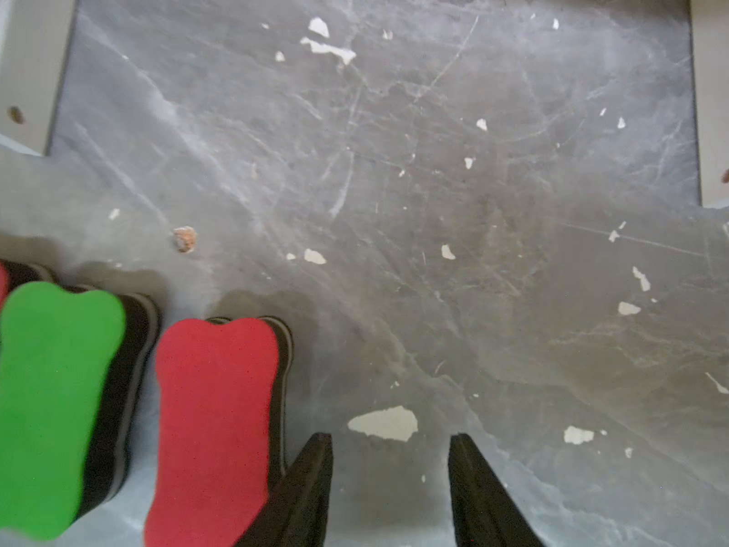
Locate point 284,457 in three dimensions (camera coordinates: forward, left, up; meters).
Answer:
(0.114, 0.029, -0.063)

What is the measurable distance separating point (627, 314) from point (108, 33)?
0.805 feet

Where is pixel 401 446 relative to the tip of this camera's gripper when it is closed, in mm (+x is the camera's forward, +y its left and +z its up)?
(23, -7, -11)

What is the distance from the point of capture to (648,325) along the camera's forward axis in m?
0.12

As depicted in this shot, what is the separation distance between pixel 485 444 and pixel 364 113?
0.14 m

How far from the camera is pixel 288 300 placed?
125 mm

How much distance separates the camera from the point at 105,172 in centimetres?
13.1

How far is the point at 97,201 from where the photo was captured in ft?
0.42

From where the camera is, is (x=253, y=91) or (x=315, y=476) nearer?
(x=315, y=476)

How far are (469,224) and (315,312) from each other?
7.3 cm

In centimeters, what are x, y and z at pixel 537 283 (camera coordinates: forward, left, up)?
(12.5, -7.4, -0.4)

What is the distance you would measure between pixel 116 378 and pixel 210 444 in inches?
1.49

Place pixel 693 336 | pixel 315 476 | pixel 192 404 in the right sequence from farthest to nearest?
pixel 693 336
pixel 192 404
pixel 315 476

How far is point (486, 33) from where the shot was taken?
13.7cm

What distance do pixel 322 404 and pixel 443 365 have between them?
0.05 metres

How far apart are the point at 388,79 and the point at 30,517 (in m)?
0.19

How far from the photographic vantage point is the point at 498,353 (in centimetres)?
12.2

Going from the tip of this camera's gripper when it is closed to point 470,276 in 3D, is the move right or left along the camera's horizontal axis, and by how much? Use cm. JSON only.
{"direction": "right", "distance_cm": 3.8}

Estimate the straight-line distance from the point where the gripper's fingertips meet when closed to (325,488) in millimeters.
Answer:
22

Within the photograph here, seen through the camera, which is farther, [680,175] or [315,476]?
[680,175]

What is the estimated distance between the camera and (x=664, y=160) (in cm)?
13.1

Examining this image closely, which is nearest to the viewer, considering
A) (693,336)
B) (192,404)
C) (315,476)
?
(315,476)

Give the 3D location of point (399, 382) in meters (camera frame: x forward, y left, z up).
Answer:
(0.121, -0.014, -0.040)

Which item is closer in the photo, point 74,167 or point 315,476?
point 315,476

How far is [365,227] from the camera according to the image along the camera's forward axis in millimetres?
128

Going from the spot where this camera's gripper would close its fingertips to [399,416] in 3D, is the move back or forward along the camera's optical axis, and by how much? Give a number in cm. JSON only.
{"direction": "forward", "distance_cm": 2.4}

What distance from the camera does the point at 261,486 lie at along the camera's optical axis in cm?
9.8
